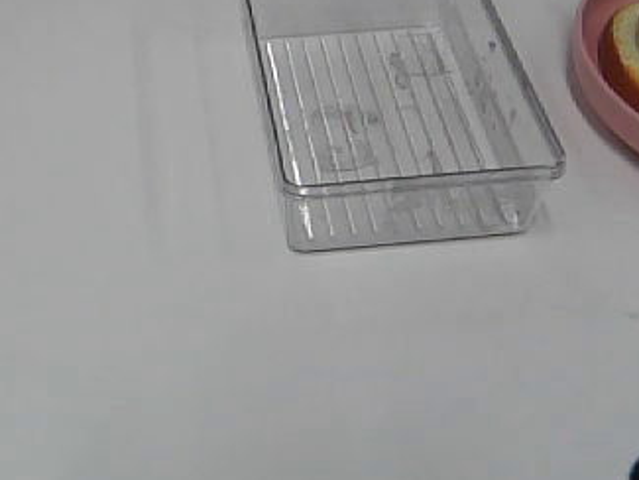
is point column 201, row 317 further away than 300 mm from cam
Yes.
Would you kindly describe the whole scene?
A clear, empty plastic container sits on a plain white surface near the top of the view. At the upper right, part of a pink dish holding an orange and yellow item is visible. A small dark object just shows at the bottom right corner.
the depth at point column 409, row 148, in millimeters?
535
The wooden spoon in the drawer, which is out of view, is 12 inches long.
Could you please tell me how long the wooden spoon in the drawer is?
12 inches.
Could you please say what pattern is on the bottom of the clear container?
Parallel lines or ridges.
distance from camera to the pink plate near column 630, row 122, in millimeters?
531
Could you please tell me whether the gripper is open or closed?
It can't be determined from this view.
